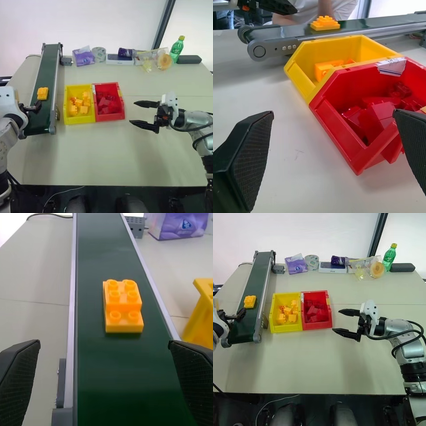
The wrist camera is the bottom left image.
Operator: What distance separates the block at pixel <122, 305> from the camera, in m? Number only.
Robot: 0.157
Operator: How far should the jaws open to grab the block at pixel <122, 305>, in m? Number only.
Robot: 0.030
